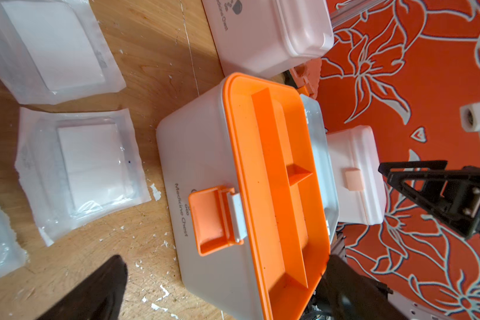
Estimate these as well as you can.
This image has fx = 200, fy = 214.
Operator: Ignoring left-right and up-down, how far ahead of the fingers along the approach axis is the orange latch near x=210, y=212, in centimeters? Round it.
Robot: 6 centimeters
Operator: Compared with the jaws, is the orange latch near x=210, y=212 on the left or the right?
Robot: Left
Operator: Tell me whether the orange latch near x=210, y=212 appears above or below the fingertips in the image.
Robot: Above
